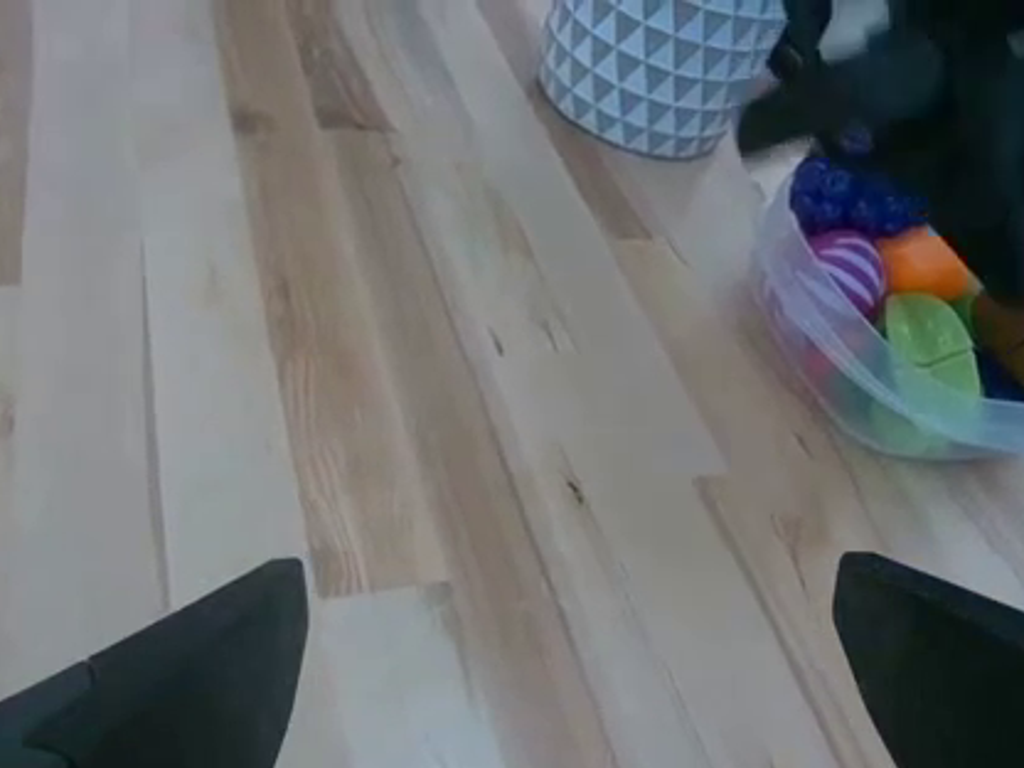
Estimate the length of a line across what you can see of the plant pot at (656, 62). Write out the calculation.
Physical span ≈ 12.7 cm
Opposite edges: (540, 80), (761, 80)
Span in pixels = 761 − 540 = 221 px
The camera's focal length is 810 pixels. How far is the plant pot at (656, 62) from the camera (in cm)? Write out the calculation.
Depth = focal length × physical span / span in pixels = 810 × 12.7 / 221 = 46.5 cm
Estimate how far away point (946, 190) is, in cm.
26.0
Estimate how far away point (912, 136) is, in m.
0.22
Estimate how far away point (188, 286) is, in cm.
31.9
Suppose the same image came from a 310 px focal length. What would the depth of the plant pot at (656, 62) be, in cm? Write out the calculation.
Depth = focal length × physical span / span in pixels = 310 × 12.7 / 221 = 17.8 cm
